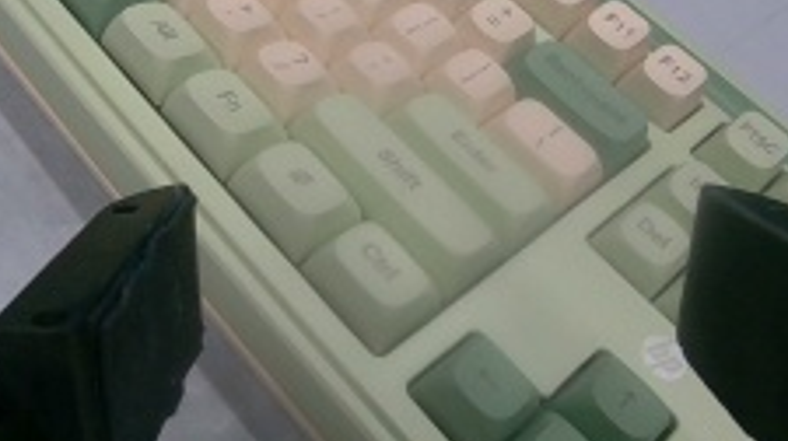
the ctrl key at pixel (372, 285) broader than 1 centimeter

yep

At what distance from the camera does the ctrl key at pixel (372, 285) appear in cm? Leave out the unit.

14.0

